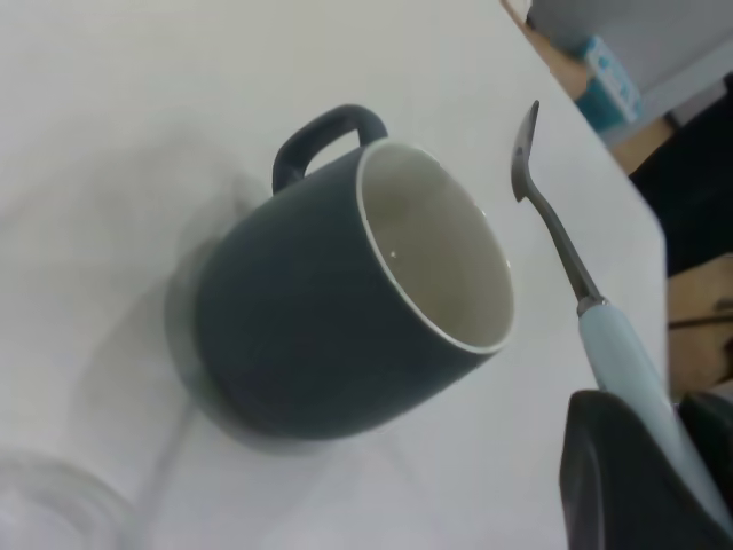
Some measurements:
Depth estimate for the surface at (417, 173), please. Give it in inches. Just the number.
9.6
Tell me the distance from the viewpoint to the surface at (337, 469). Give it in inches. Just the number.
10.9
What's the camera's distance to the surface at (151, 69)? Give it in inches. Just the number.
12.1
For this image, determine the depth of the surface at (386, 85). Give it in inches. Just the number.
18.2
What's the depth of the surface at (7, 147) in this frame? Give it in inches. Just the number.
9.4
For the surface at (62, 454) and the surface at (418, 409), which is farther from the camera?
surface at (418, 409)
